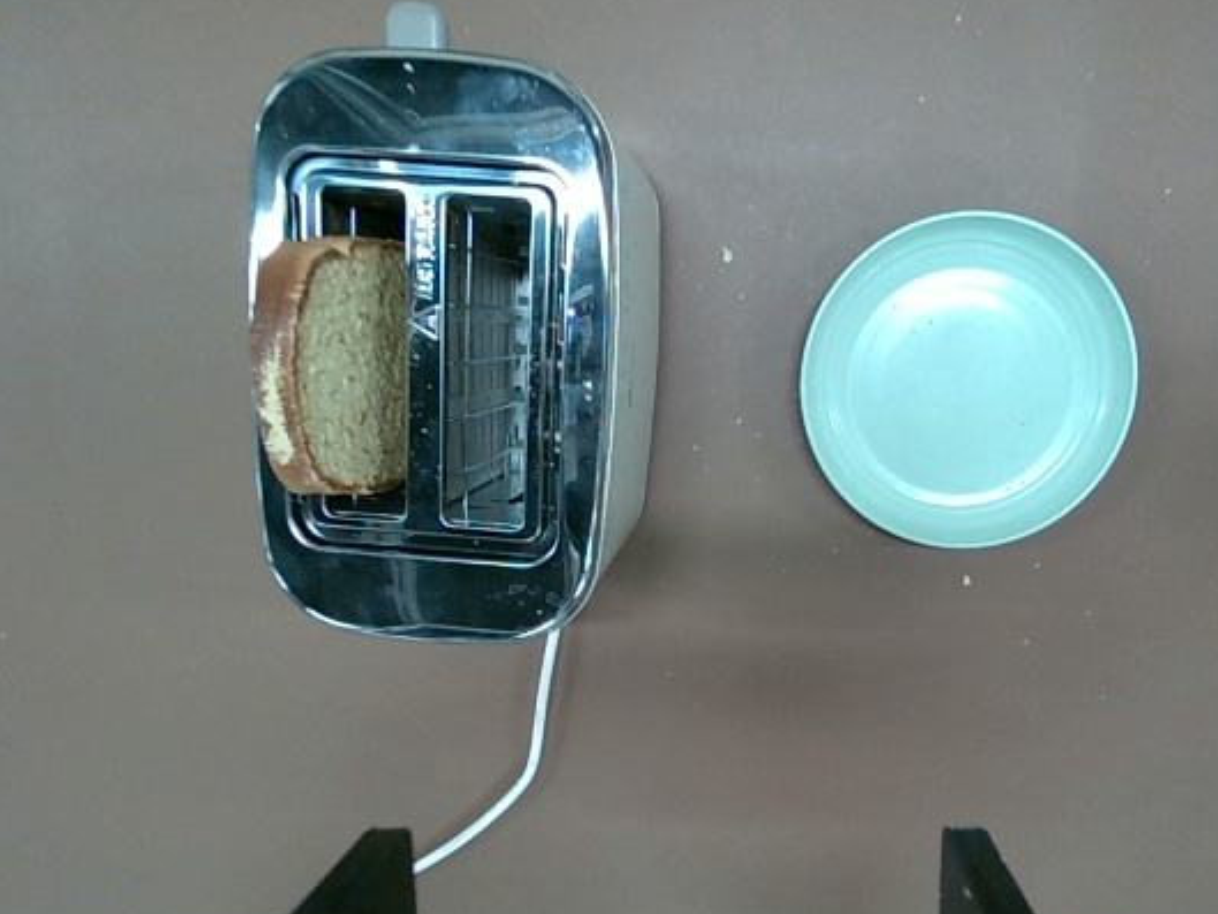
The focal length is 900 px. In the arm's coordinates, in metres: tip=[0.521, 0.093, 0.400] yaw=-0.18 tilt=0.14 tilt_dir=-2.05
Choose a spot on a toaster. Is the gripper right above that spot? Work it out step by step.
Toaster: at (579, 360)
Going straight down, the gripper lands at: (747, 465)
Error right in the image ~ -0.063 m
Error up in the image ~ 0.077 m
Image right, in the arm's axes = (cos(yaw), sin(yaw)) = (cos(-0.18), sin(-0.18)) = (0.984, -0.179)
Image up, in the arm's axes = (-sin(yaw), cos(yaw)) = (0.179, 0.984)
Move = error right * image right + error up * image up = -0.063 * (0.984, -0.179) + 0.077 * (0.179, 0.984) = (-0.048, 0.087) m
Goal = tip + move = (0.521, 0.093) + (-0.048, 0.087) = (0.473, 0.180) m
Distance to move = sqrt((-0.048)**2 + 0.087**2) = 0.099 m
Lined up (within 0.02 m)? 0.099 >= 0.02, so no
